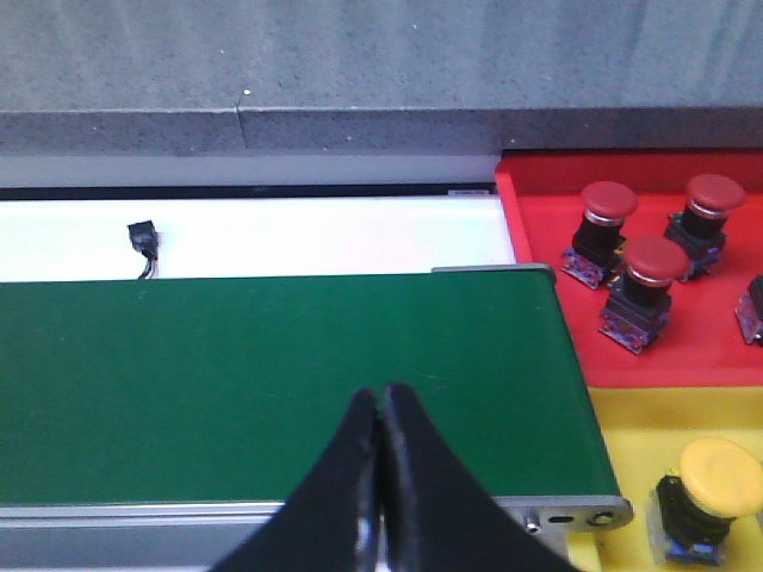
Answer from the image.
the red tray near (700,348) depth (from camera) - 409 millimeters.
object width the red cap near (608,199) - 36 millimeters.
